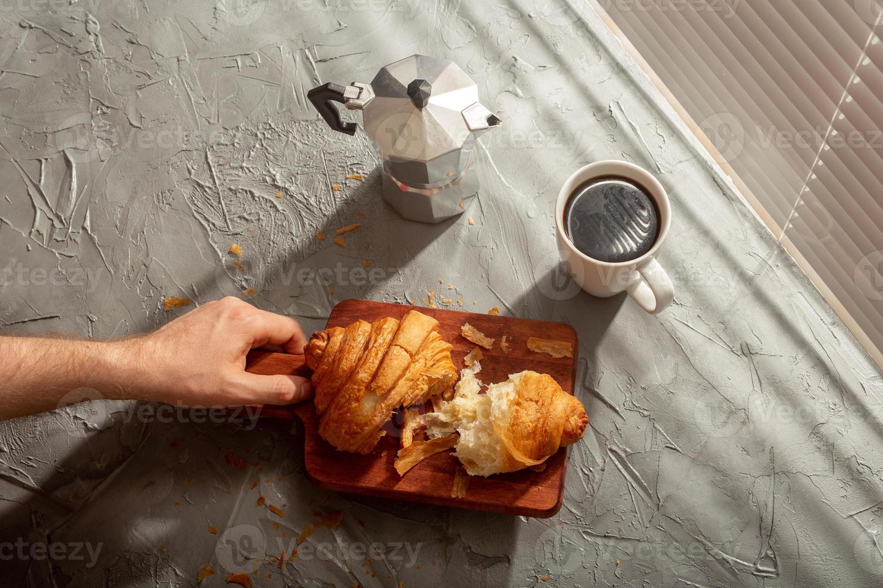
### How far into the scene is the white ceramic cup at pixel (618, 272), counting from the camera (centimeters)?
52.1 cm

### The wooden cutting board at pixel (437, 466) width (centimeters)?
12.6 cm

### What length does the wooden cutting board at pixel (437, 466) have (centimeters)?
21.3 cm

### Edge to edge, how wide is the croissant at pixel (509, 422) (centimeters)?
5.9 cm

